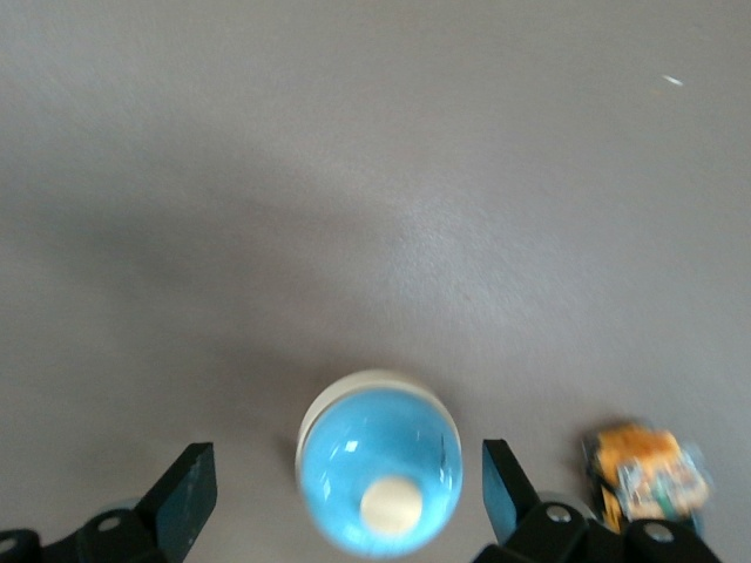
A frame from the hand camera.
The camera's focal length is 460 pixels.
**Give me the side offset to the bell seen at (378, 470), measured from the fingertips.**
1.1 cm to the right

